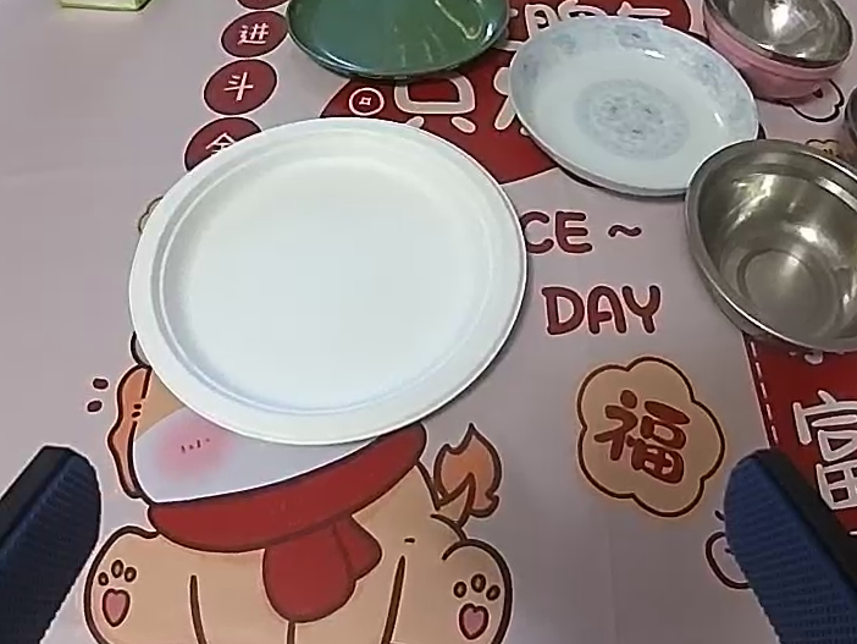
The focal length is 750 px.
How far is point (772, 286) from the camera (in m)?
0.422
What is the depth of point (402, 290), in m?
0.432
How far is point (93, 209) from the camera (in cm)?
48.2
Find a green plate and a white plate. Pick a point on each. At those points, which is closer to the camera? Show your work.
Green plate: at (396, 15), depth ≈ 59.1 cm
White plate: at (329, 280), depth ≈ 43.7 cm
Depths: 43.7 < 59.1
Closer: white plate
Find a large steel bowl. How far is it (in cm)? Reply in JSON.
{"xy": [801, 243], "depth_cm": 43.3}
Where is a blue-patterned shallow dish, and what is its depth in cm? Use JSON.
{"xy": [634, 109], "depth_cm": 51.3}
